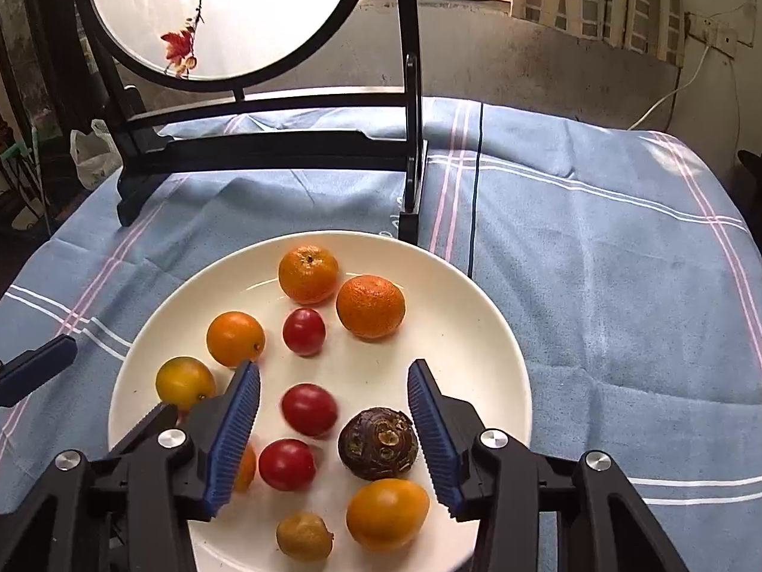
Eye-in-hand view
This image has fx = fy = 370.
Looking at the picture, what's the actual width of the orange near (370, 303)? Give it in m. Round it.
Close to 0.04 metres.
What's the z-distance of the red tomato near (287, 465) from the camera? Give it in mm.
Maybe 169 millimetres.
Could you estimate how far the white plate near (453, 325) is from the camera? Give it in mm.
229 millimetres or so.
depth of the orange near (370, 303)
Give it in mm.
About 225 millimetres.
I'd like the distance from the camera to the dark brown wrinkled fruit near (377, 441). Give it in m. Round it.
Depth: 0.17 metres.
